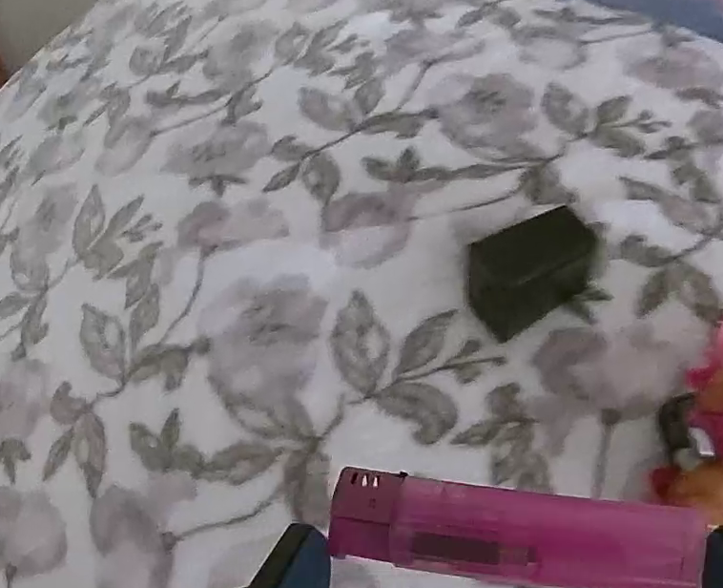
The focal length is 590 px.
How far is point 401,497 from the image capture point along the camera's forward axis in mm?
111

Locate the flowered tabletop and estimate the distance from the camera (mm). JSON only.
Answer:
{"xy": [152, 258], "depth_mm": 317}

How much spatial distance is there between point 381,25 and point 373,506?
15.09 inches

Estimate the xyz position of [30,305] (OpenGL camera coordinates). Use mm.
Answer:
(-208, 1, -323)

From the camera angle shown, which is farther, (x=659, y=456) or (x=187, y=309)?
(x=187, y=309)

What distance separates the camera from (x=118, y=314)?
0.301 meters

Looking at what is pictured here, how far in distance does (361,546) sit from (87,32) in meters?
0.613

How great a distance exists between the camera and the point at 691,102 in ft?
1.034

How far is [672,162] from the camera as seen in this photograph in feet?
0.943

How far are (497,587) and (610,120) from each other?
26.4cm

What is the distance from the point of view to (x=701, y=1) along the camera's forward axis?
13.42 inches

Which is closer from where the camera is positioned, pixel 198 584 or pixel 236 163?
pixel 198 584

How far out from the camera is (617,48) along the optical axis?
0.354m

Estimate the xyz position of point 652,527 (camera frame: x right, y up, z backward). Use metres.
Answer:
(0.056, -0.045, -0.097)

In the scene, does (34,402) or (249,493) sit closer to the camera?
(249,493)

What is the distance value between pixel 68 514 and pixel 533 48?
1.275ft

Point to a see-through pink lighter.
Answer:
[514, 532]

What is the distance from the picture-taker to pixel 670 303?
0.242 metres

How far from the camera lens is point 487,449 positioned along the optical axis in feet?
0.733
